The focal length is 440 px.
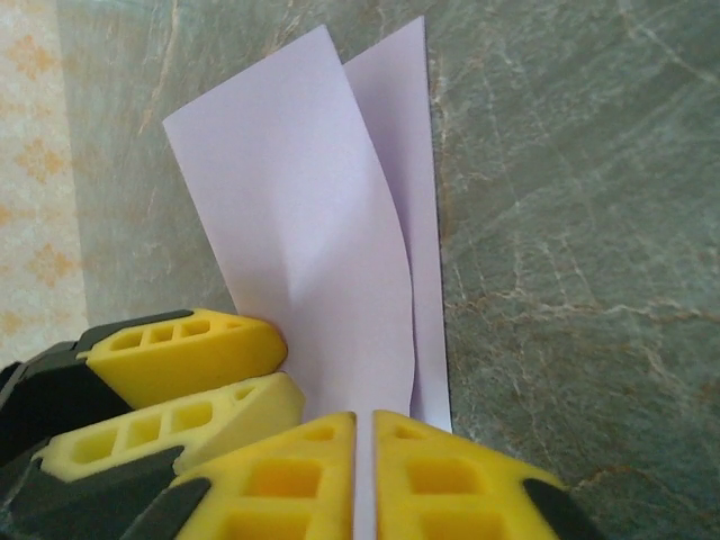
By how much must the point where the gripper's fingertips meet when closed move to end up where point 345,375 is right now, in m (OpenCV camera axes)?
(-0.006, -0.002, 0.040)

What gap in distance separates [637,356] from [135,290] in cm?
35.4

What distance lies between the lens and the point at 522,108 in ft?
0.274

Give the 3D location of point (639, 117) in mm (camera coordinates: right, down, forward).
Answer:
(43, -23, 68)

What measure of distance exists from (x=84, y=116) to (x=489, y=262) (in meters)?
0.527

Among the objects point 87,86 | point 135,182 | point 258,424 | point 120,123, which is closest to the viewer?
point 258,424

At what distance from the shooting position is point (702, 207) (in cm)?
6.3

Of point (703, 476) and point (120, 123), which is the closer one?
point (703, 476)

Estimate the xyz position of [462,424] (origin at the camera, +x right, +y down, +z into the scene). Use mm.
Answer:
(23, 36, 101)

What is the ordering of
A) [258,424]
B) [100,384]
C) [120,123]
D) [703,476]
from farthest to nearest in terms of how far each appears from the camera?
1. [120,123]
2. [100,384]
3. [258,424]
4. [703,476]

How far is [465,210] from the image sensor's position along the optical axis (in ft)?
0.314

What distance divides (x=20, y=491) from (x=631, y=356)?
0.418 ft

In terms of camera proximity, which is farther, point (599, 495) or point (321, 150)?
point (321, 150)

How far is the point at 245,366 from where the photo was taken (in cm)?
16.0

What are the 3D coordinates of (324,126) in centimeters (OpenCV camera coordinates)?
(-1.1, -3.9, 12.2)

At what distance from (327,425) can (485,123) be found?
6.8 cm

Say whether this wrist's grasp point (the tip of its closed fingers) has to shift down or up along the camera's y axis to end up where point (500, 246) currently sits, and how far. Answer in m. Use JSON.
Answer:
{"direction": "up", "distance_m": 0.039}

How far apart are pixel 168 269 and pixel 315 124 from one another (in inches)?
7.40

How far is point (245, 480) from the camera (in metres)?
0.064

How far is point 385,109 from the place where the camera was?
112 millimetres

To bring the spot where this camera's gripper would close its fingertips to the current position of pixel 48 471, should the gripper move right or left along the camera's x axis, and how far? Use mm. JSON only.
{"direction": "left", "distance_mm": 73}

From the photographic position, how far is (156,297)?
295 mm

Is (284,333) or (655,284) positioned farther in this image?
(284,333)

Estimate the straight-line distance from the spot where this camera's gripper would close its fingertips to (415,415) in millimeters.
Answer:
23

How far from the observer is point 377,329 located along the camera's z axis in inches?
4.75

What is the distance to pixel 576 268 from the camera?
0.078 metres

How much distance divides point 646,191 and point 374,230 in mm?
64
